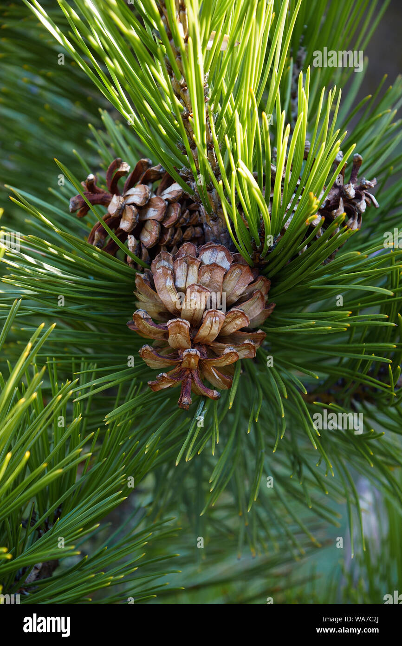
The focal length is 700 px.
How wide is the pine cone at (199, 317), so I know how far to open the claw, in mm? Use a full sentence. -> For the pine cone at (199, 317), the width is 56 mm.
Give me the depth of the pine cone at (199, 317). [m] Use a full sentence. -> Looking through the camera, the pine cone at (199, 317) is about 0.294 m away.
